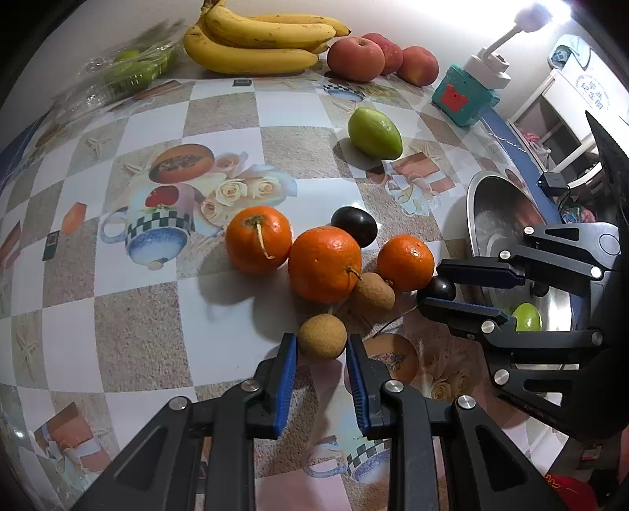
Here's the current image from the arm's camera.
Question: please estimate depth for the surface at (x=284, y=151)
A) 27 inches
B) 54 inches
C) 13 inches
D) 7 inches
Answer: D)

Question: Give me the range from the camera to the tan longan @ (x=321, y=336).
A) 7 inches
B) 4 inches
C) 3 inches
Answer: B)

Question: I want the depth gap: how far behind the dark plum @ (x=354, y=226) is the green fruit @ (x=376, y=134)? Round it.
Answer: 1 inch

